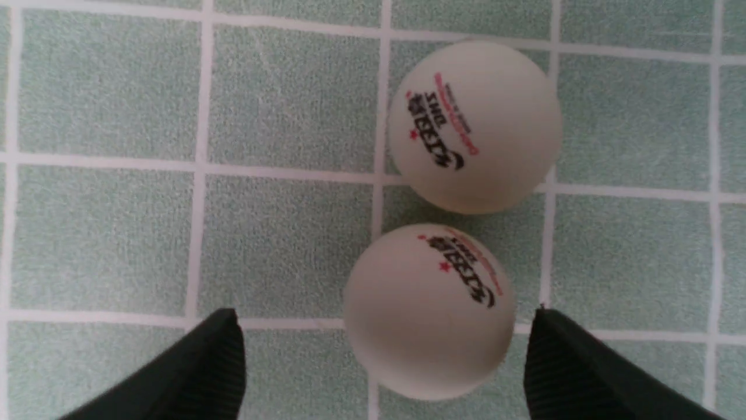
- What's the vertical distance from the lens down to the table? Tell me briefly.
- It's 14.3 cm up.
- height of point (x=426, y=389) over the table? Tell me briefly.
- It's 3.1 cm up.
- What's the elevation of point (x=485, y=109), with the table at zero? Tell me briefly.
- It's 3.6 cm up.
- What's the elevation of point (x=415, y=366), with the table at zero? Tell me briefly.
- Its height is 3.3 cm.
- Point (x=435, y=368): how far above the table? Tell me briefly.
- It's 3.5 cm up.
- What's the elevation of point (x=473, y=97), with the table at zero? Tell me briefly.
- Its height is 3.5 cm.
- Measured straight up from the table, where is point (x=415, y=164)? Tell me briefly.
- It's 2.8 cm up.
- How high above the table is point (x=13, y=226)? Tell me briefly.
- Its height is 0.0 cm.
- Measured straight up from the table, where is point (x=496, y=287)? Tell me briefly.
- Its height is 3.2 cm.
